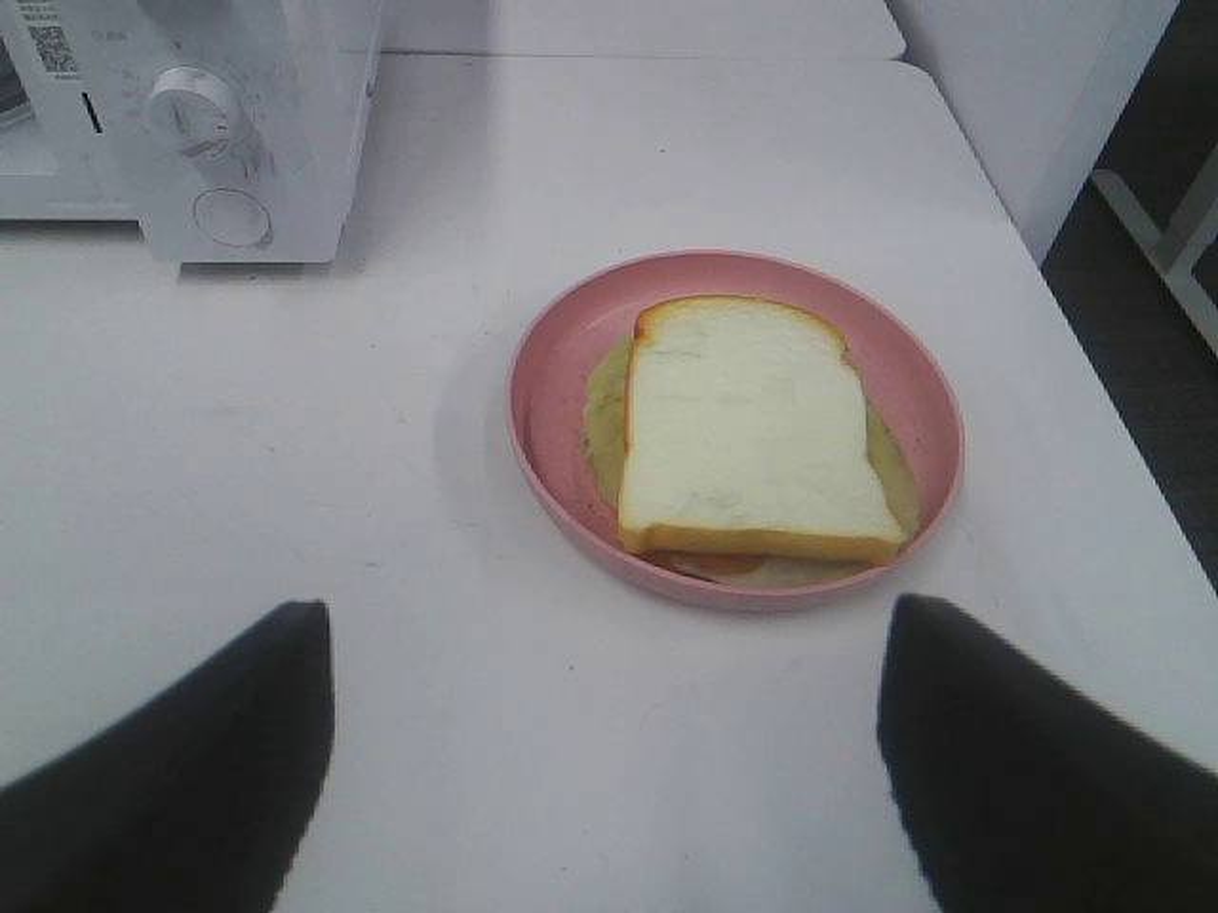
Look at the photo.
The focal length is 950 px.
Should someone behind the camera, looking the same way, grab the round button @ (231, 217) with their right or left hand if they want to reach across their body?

right

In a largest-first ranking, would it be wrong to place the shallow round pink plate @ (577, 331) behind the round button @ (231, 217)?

yes

